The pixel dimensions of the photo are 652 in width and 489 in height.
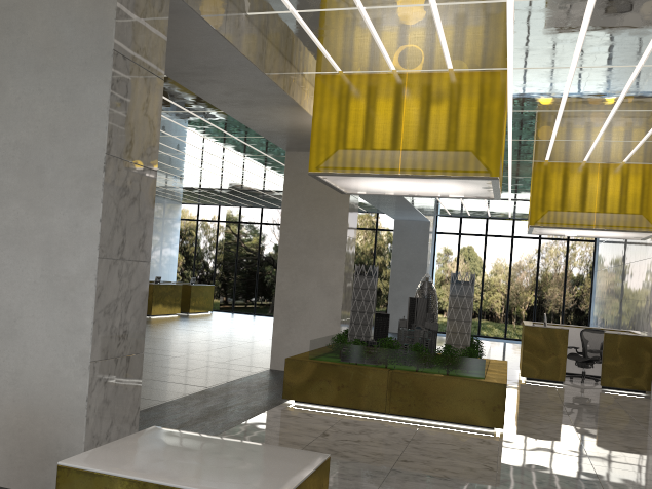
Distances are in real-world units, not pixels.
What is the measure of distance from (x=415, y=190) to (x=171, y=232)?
31.7m

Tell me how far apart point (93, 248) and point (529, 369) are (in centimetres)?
1913

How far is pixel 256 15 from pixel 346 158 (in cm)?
398

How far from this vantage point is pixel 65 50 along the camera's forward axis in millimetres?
8299

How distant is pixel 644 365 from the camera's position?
2501 cm

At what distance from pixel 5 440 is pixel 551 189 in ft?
65.7

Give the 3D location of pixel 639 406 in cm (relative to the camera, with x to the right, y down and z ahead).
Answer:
(678, 366, 2212)

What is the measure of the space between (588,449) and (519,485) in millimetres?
3836

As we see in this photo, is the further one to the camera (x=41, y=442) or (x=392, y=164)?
(x=392, y=164)

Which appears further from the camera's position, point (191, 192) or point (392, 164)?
point (191, 192)

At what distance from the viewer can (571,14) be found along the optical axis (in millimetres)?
12308

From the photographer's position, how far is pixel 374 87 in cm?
1576

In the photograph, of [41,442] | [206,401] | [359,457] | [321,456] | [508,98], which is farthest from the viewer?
[508,98]

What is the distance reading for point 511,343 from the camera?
143ft

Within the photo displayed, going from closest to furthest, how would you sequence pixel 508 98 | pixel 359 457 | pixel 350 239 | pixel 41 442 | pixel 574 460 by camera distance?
pixel 41 442
pixel 359 457
pixel 574 460
pixel 508 98
pixel 350 239

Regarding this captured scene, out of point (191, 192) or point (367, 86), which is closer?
point (367, 86)

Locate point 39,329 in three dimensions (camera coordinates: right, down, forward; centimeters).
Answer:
(-276, 83, 821)

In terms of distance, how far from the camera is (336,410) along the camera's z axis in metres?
16.1

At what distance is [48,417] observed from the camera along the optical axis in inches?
321

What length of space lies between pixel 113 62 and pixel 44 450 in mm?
3833

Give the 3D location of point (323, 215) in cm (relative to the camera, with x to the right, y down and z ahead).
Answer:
(-9, -70, 2182)

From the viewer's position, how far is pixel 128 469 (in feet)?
16.0

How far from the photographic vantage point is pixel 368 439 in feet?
44.4
